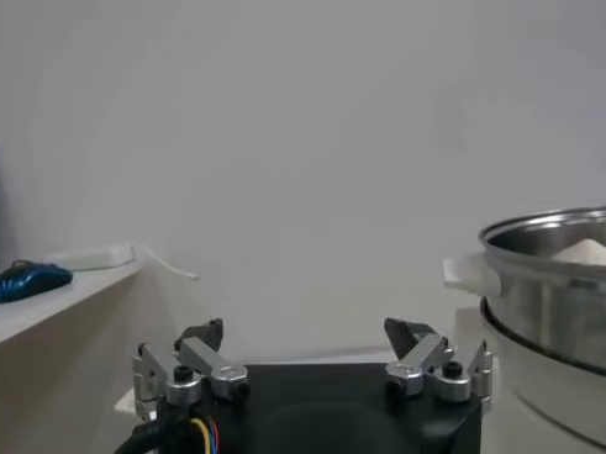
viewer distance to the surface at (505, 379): 36.8 cm
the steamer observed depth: 27.3 cm
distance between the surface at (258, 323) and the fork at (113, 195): No fork in this image
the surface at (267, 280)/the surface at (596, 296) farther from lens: The surface at (267, 280)
